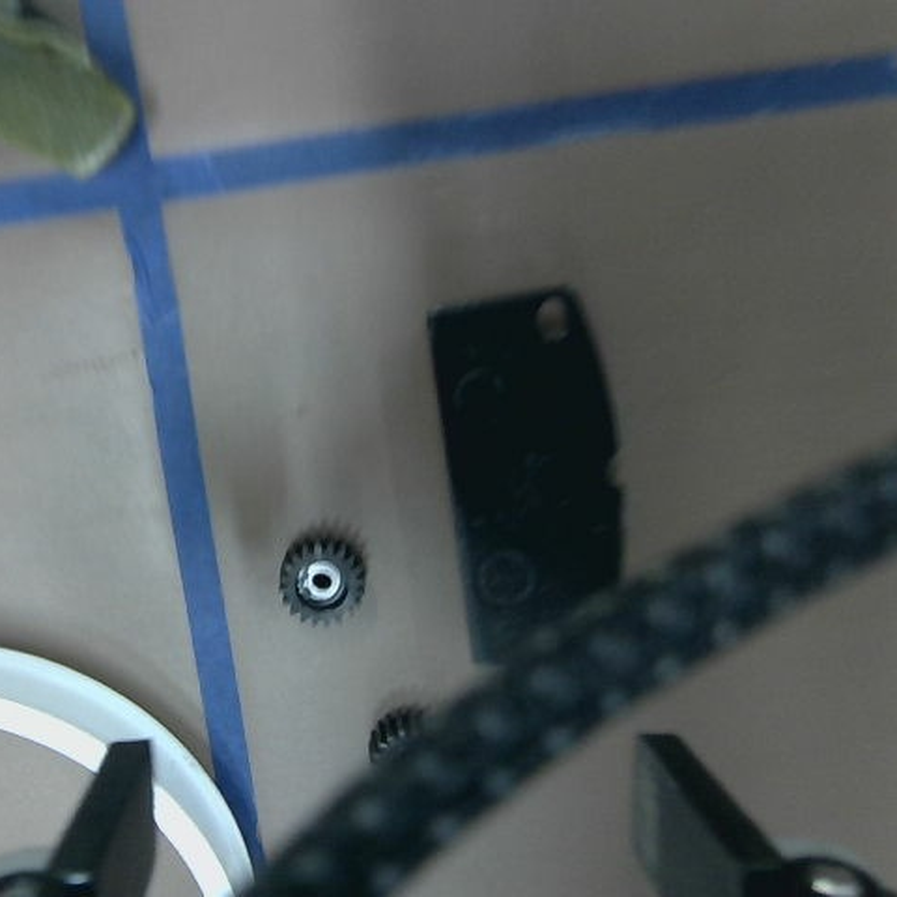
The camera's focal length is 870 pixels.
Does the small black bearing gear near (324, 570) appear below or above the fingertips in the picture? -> above
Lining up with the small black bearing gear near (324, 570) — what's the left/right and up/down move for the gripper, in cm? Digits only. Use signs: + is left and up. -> [1.3, 2.1]
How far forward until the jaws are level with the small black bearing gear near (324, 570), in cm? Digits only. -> 5.9
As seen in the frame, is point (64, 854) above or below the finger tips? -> below
